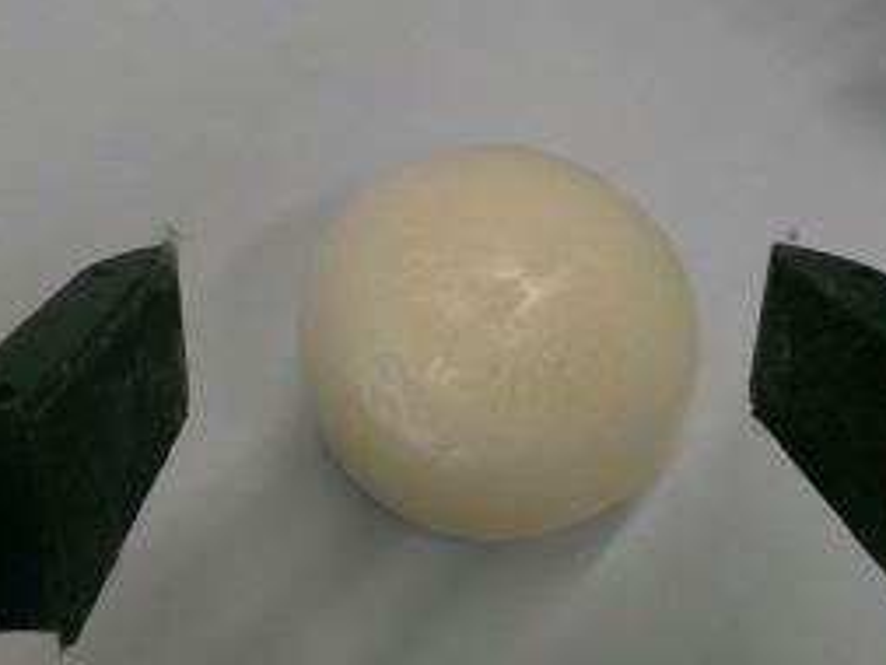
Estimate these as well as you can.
Query: Can the hand, opened 0.031 meters, get around the ball at 499,341? Return a boolean.
Result: False
Query: How far is the ball at 499,341 from where the picture was taken? In m, please. Just the number.
Result: 0.115
